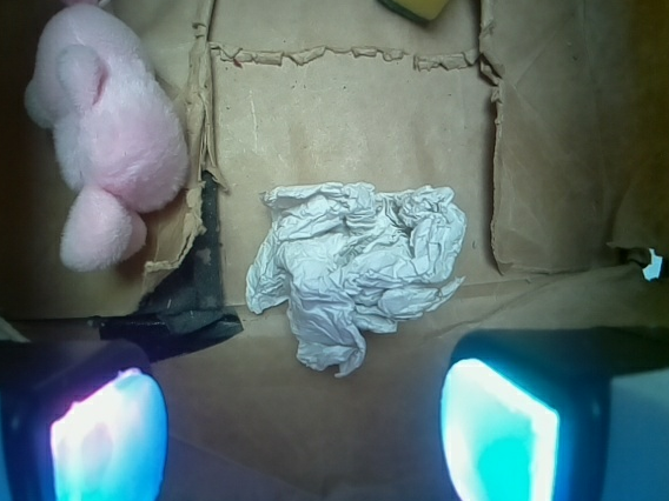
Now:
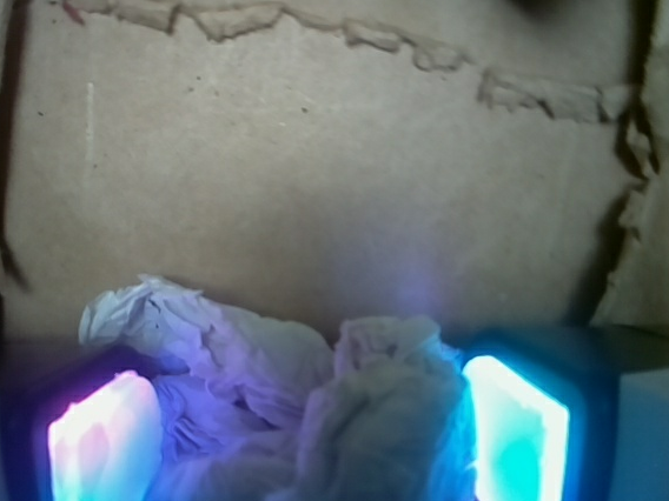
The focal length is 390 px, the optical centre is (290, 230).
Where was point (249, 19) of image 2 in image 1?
[313, 54]
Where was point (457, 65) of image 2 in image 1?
[401, 56]
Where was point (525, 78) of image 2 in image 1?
[431, 56]
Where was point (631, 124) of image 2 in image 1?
[481, 63]
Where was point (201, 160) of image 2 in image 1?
[304, 115]
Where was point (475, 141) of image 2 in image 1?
[417, 86]
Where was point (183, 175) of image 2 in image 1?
[297, 123]
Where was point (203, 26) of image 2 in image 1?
[294, 60]
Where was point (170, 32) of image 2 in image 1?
[280, 65]
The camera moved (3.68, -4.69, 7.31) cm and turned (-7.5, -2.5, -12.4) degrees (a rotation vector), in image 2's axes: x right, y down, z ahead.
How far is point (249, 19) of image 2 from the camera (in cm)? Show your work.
In image 1: (313, 54)
Lens distortion: small
Without the rotation = (313, 54) rotated by (7.5, 2.5, 12.4) degrees = (378, -1)
Disparity in x = 378 - 249 = 129 px
Pixels from centre = 378 - 290 = 88 px
Depth = (focal length * move right - pixels from centre * move ahead) / disparity = (390 * 3.68 - 88 * 7.31) / 129 = (1435.2 - 643.28) / 129 = 791.92 / 129 = 6.1 cm
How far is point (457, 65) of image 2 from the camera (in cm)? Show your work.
In image 1: (401, 56)
Lens distortion: small
Without the rotation = (401, 56) rotated by (7.5, 2.5, 12.4) degrees = (471, 21)
Disparity in y = 21 - 65 = -44 px
Pixels from centre = 21 - 230 = -209 px
Depth = (focal length * move down - pixels from centre * move ahead) / disparity = (390 * (-4.69) - (-209) * 7.31) / (-44) = (-1829.1 - (-1527.79)) / (-44) = -301.31 / (-44) = 6.8 cm
